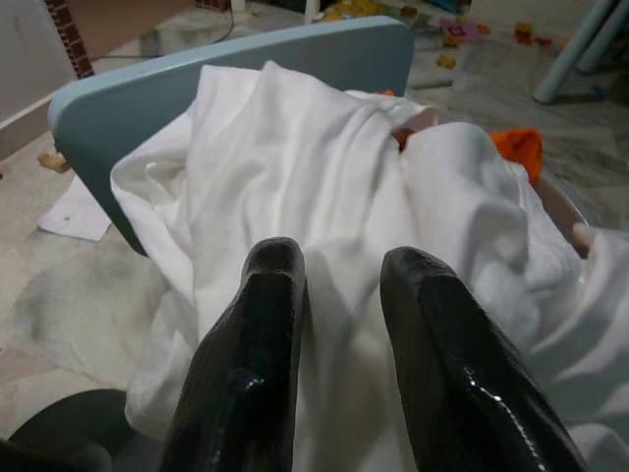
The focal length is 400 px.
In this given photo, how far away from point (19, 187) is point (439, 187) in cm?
124.7

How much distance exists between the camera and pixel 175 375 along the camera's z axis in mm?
213

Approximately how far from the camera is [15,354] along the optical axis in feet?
2.634

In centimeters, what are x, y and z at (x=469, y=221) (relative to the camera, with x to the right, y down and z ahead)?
(5.5, -0.6, 14.3)

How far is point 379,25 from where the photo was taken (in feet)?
1.325

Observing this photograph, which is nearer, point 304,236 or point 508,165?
point 304,236

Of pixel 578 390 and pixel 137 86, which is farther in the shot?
pixel 137 86

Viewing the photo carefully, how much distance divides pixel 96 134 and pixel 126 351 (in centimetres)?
64.2

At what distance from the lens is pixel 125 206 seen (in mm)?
235

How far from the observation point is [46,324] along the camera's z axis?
33.05 inches

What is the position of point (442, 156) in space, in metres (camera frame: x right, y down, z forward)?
(0.055, -0.035, 0.170)

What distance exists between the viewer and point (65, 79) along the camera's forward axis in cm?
121.1

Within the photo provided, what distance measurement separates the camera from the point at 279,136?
0.635 feet

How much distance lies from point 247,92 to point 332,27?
0.210 meters

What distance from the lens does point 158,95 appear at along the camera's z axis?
12.43 inches

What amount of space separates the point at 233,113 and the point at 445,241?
139mm

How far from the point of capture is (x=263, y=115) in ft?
0.653

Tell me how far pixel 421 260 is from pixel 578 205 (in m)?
0.315

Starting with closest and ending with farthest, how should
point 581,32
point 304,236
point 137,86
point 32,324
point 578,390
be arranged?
point 304,236
point 578,390
point 137,86
point 32,324
point 581,32

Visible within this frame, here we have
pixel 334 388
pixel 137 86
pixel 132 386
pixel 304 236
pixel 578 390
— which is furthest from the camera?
pixel 137 86

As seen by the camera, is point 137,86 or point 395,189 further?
point 137,86

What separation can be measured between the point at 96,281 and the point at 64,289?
0.223 feet

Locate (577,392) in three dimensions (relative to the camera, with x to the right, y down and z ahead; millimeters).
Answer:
(124, 73, 187)
